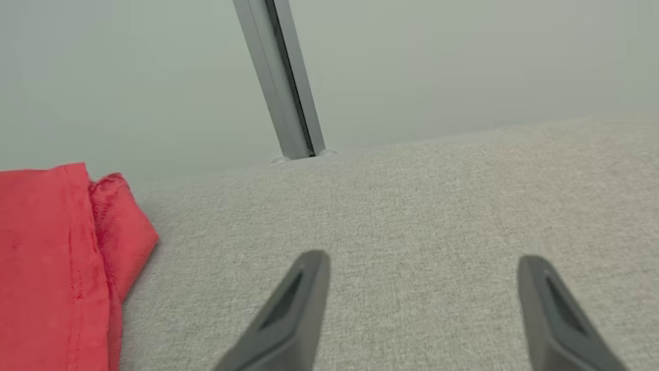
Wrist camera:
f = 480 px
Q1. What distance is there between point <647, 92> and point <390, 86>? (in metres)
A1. ~0.351 m

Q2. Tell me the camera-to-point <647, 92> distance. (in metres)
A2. ~0.598 m

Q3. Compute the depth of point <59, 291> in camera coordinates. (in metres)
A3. ~0.262 m

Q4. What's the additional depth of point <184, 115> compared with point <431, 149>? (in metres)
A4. ~0.324 m

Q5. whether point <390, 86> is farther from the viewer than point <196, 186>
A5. Yes

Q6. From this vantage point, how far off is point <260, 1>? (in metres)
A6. ~0.638 m

